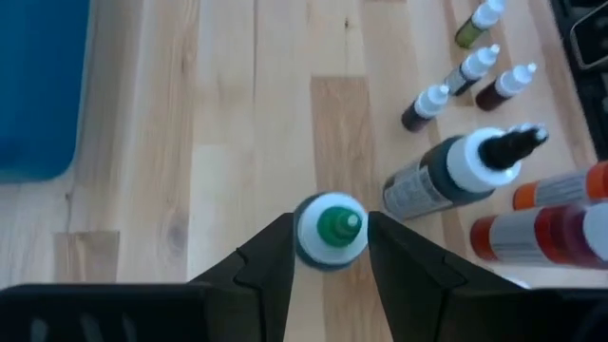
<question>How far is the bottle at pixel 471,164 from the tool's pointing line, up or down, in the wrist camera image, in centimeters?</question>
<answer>Up: 1.4 cm.</answer>
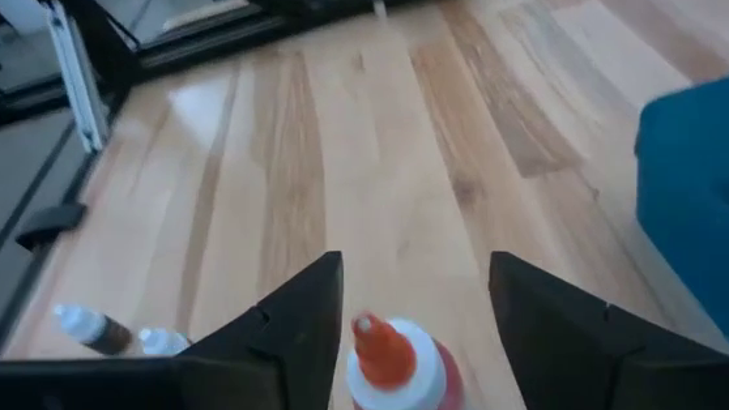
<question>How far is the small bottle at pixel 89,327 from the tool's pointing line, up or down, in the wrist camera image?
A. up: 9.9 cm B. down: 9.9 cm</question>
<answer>B</answer>
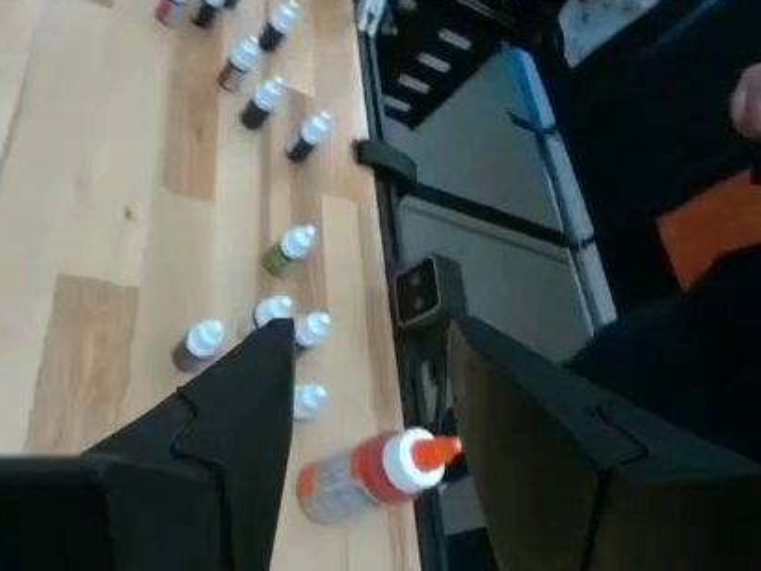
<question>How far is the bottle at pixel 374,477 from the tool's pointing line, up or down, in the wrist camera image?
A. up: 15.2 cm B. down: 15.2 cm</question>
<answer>B</answer>
